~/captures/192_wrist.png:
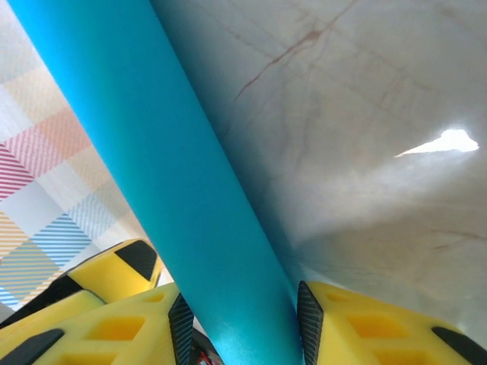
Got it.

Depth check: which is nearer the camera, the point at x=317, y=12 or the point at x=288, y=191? Between the point at x=317, y=12 and the point at x=288, y=191, the one more in the foreground is the point at x=317, y=12.
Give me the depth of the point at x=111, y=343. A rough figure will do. The point at x=111, y=343 sits 58 millimetres from the camera.
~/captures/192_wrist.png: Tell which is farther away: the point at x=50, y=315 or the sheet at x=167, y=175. Between the point at x=50, y=315 and the sheet at x=167, y=175, the one lying at greater depth is the point at x=50, y=315.
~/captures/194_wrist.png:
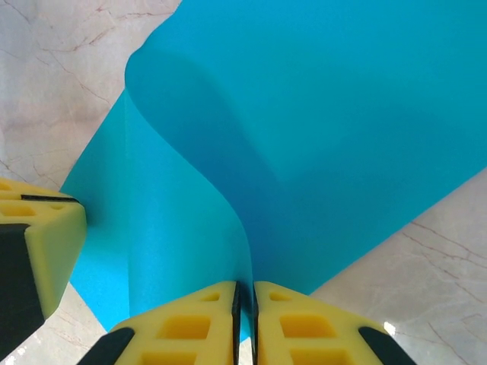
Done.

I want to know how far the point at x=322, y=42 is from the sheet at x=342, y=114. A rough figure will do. The straight-line distance between the point at x=322, y=42 and the sheet at x=342, y=114 is 21 millimetres.
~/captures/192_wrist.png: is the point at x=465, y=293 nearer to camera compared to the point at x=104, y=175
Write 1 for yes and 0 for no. 1
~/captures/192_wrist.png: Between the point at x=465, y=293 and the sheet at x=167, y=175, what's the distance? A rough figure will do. In the real scene, the point at x=465, y=293 and the sheet at x=167, y=175 are separated by 70 millimetres, point to point.
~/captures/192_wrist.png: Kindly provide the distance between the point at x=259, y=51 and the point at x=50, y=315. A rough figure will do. The distance from the point at x=259, y=51 to the point at x=50, y=315 is 126 millimetres.
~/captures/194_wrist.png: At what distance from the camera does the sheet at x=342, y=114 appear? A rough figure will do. Looking through the camera, the sheet at x=342, y=114 is about 83 millimetres away.
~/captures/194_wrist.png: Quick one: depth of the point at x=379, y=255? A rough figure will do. The camera sees the point at x=379, y=255 at a depth of 87 millimetres.
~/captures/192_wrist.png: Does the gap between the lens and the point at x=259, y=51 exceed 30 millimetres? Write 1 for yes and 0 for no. 1
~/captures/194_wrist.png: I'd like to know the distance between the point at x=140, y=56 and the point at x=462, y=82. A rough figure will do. The distance separating the point at x=140, y=56 and the point at x=462, y=82 is roughly 97 millimetres.
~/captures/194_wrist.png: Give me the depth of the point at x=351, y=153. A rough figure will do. The point at x=351, y=153 is at a depth of 84 millimetres.
